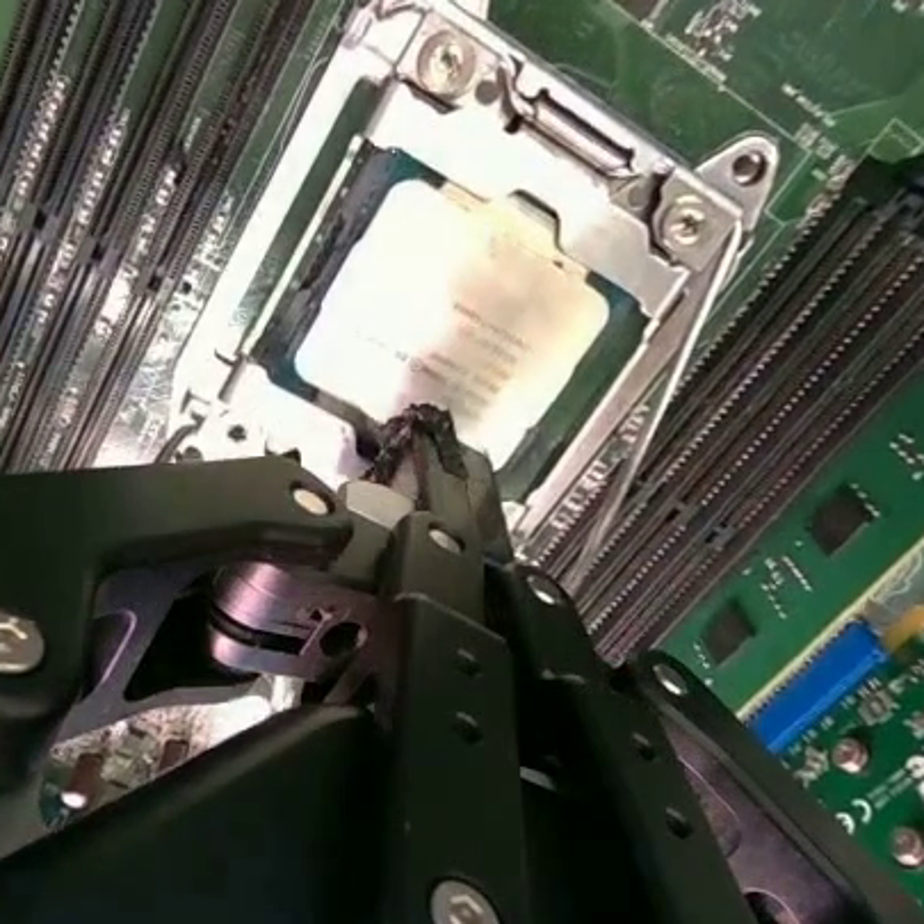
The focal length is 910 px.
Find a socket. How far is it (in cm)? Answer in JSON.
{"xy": [685, 217], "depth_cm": 14.6}
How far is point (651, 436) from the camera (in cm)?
17.0
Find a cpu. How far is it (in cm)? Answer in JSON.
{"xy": [446, 311], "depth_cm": 15.1}
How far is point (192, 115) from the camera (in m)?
0.141
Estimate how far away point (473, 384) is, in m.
0.158
